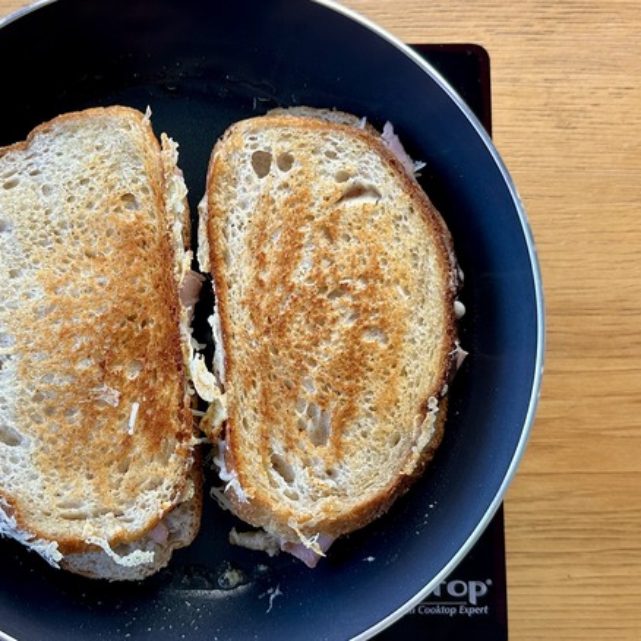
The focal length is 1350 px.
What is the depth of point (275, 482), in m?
0.509
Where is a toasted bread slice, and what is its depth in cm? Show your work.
Location: (72, 344)
Endpoints: (59, 116), (85, 572)
Size in the image = √((85 - 59)² + (572 - 116)²) = 457 px
Actual size ≈ 17.0 cm
Depth = focal length × actual size / size in the image = 1350 × 17.0 / 457 = 50.2 cm
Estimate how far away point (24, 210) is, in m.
0.507
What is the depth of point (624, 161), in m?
0.533
